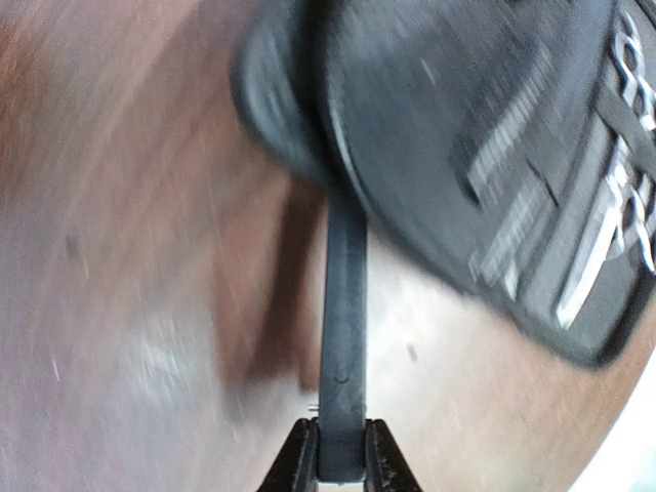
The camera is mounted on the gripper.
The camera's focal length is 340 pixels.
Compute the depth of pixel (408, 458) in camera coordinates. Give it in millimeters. 129 millimeters
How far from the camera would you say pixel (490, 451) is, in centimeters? 14.1 centimeters
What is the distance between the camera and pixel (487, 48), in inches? 3.9 inches
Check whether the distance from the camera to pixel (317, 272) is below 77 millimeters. no
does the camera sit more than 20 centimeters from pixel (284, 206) no
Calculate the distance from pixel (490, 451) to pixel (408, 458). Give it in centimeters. 4.7 centimeters
